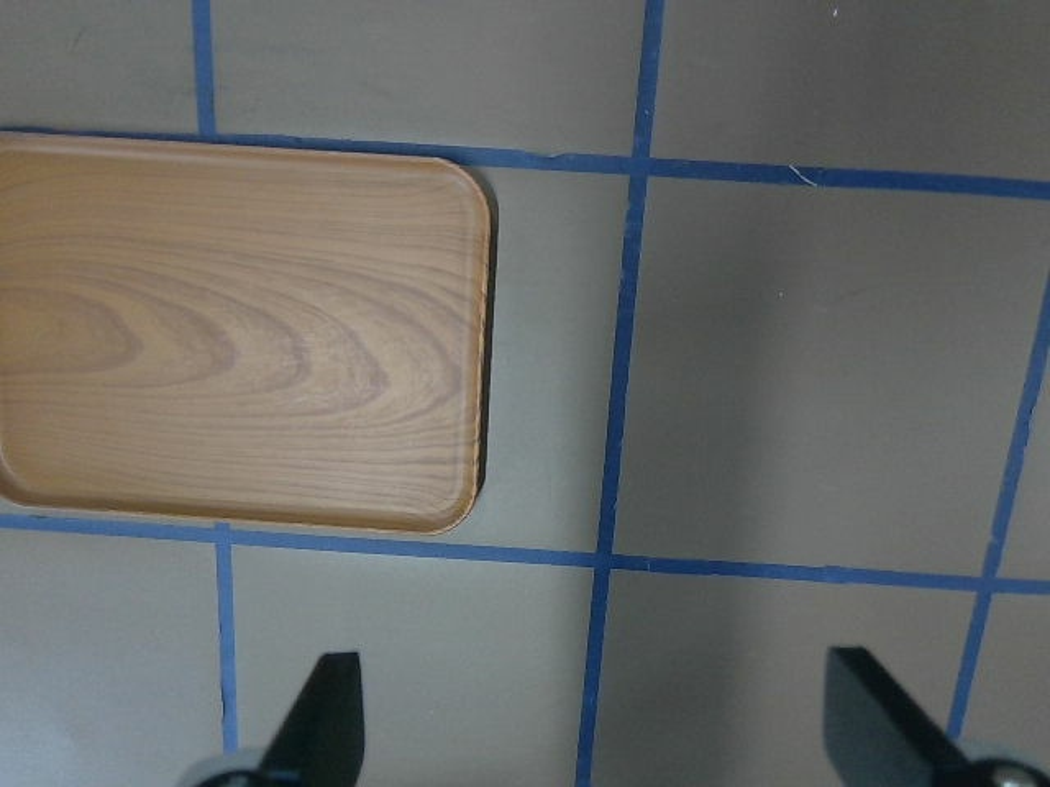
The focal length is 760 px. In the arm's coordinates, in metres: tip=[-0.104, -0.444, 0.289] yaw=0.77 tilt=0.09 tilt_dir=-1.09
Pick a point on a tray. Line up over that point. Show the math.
Tray: pixel (241, 328)
Going straight down, the gripper lands at: (565, 393)
Error right in the image: about -0.192 m
Error up in the image: about 0.043 m
Image right, in the arm's axes = (cos(yaw), sin(yaw)) = (cos(0.77), sin(0.77)) = (0.718, 0.696)
Image up, in the arm's axes = (-sin(yaw), cos(yaw)) = (-0.696, 0.718)
Move = error right * image right + error up * image up = -0.192 * (0.718, 0.696) + 0.043 * (-0.696, 0.718) = (-0.168, -0.103) m
Target = tip + move = (-0.104, -0.444) + (-0.168, -0.103) = (-0.272, -0.547) m
Distance to move = sqrt((-0.168)^2 + (-0.103)^2) = 0.197 m
Already lined up (within 0.02 m)? 0.197 >= 0.02, so no
